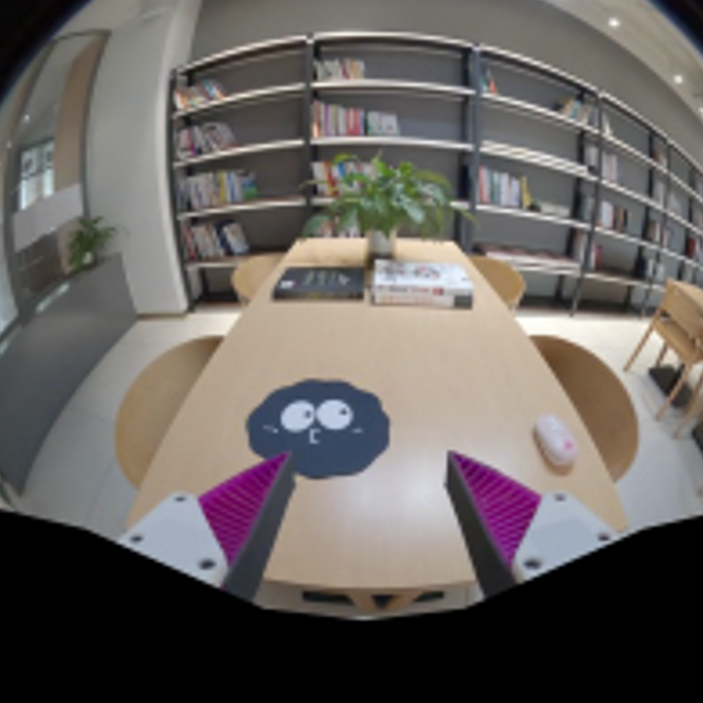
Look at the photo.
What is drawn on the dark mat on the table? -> It has a cartoon face with big white eyes.
How much distance separates the camera from the point seen at (448, 383)? Reply in plain English. -> The point seen at (448, 383) is at a depth of 0.5 m.
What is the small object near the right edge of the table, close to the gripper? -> It is a pale computer mouse.
distance camera the point at (182, 268)
Reply in plain English. -> By my estimate, the point at (182, 268) is 2.3 m from the camera.
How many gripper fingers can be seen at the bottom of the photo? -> There are two gripper fingers.
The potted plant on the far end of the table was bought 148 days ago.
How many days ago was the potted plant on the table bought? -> It was bought 148 days ago.
Can you tell how far the green plant seen at (387, 192) is from the camera? Reply in plain English. -> The green plant seen at (387, 192) is at a depth of 0.8 m.
How much distance separates the camera from the white mouse seen at (556, 445)? Reply in plain English. -> The photo places the white mouse seen at (556, 445) at a depth of 0.4 m.
